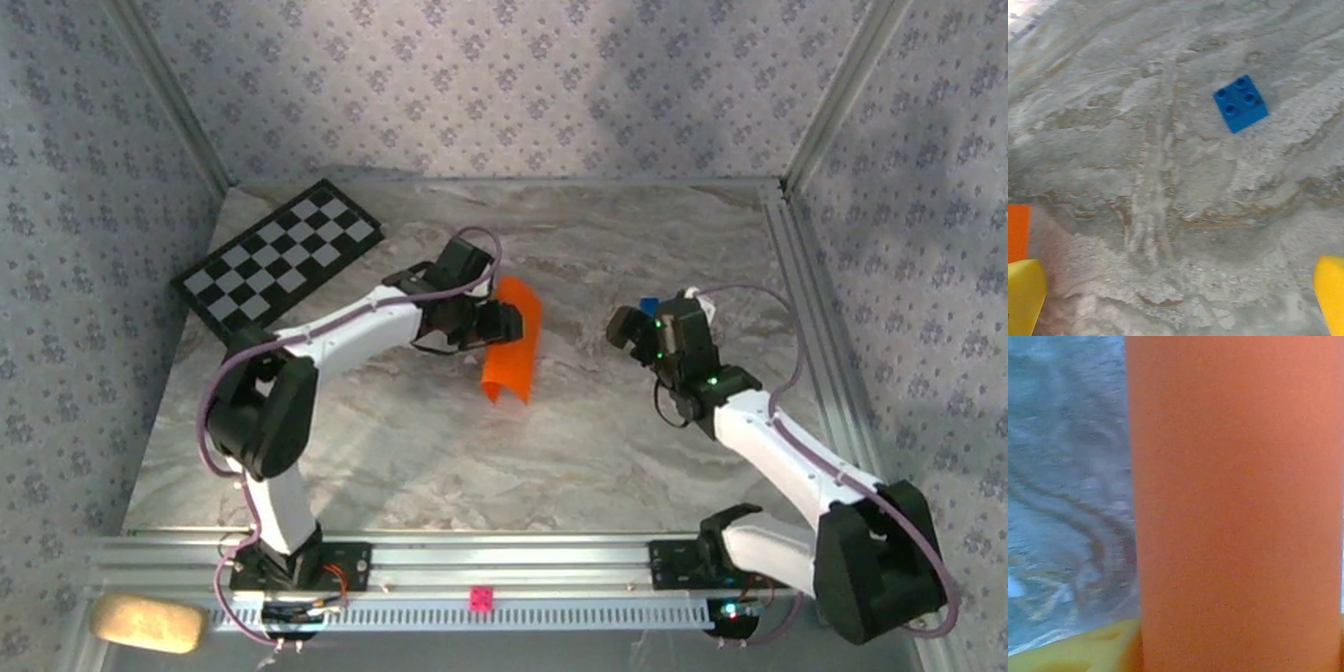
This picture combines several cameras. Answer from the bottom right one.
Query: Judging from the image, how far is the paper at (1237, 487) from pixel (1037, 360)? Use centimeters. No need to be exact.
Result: Roughly 12 cm.
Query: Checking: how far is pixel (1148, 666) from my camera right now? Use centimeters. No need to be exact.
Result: Around 8 cm.
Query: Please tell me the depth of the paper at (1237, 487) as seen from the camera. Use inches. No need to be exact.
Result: Approximately 2 in.
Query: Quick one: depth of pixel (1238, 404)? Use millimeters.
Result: Its depth is about 57 mm.
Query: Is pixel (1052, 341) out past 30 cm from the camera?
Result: no
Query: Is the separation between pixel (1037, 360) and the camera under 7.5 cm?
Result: no
